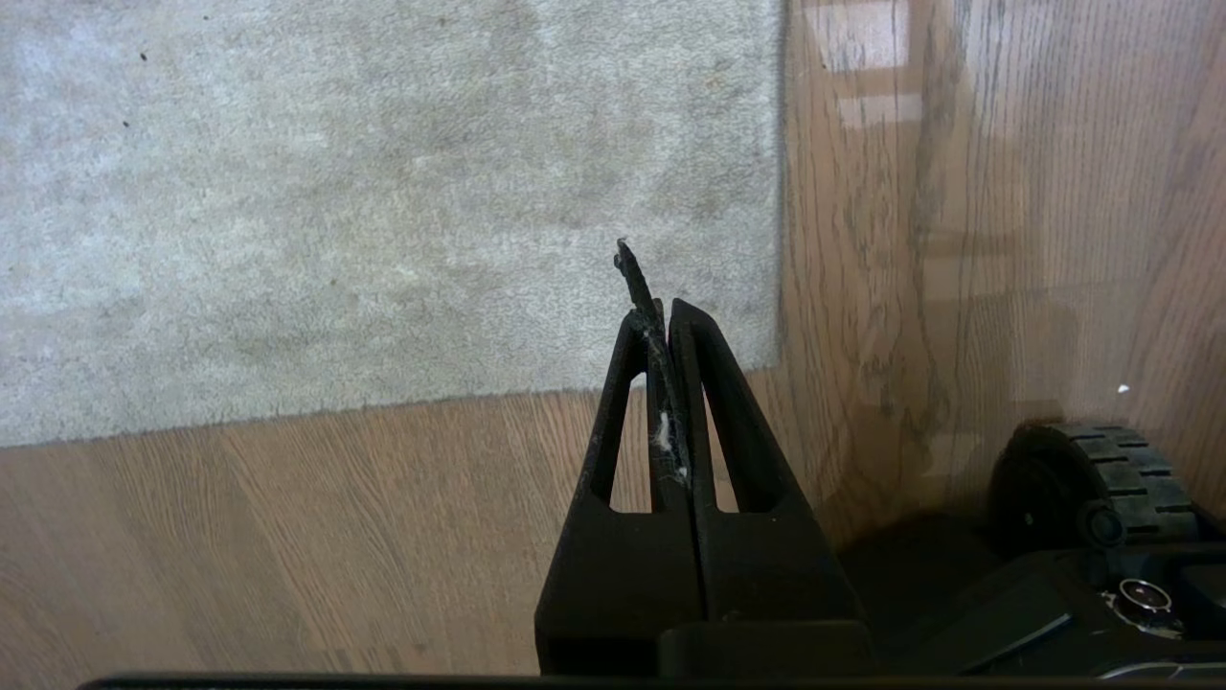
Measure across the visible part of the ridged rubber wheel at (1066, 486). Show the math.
True size ≈ 13.6 cm
Edge pixels: (989, 492), (1176, 478)
Size in the image = √((1176 − 989)² + (492 − 478)²) = 188 px
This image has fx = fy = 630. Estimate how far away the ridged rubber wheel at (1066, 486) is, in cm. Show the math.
Distance from the camera = focal length × true size ÷ size in the image = 630 × 13.6 ÷ 188 = 45.6 cm
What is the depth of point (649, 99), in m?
0.41
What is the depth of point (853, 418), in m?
0.52
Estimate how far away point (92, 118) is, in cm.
43.4
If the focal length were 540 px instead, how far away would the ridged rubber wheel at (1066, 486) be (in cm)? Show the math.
Distance from the camera = focal length × true size ÷ size in the image = 540 × 13.6 ÷ 188 = 39.1 cm
